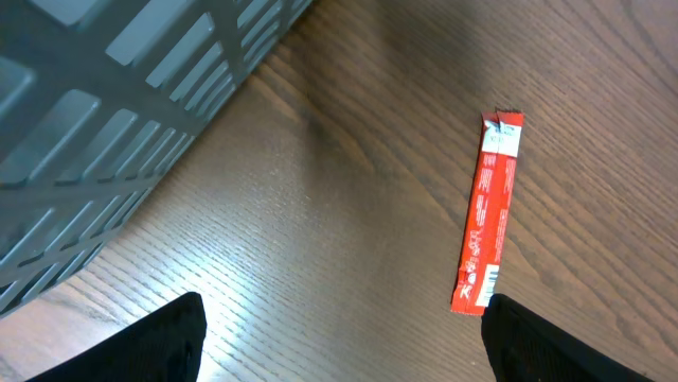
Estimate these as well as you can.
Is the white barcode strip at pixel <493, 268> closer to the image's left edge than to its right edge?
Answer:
No
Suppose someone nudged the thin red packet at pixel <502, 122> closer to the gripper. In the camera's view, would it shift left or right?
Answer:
Left
